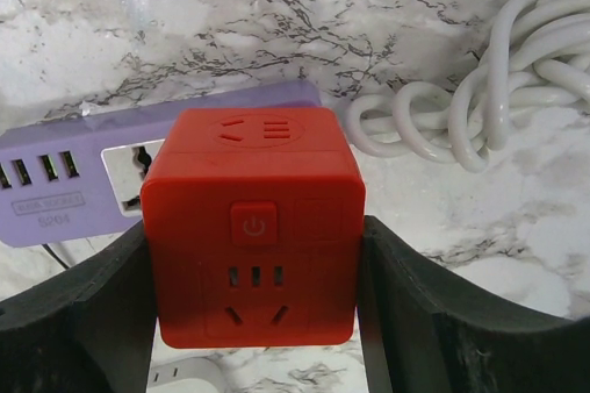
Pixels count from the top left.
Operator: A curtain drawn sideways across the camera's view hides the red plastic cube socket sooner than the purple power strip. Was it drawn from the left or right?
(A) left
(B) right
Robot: B
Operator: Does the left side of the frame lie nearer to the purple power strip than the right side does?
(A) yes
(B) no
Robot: A
